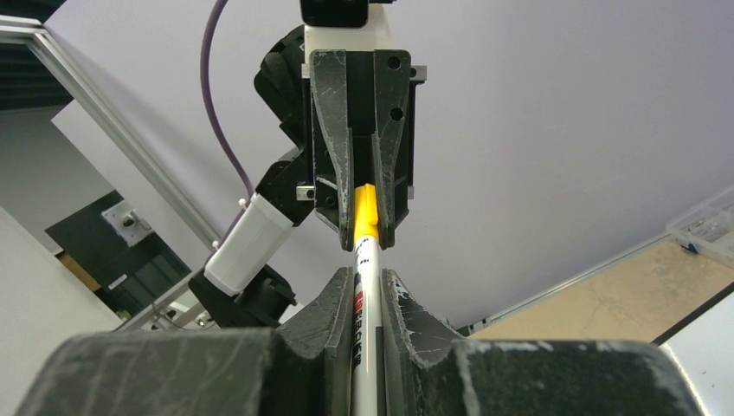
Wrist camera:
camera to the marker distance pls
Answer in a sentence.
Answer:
The depth of the marker is 97 mm.
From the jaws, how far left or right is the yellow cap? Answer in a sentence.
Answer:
With respect to the gripper tips, the lateral displacement of the yellow cap is 2 mm left.
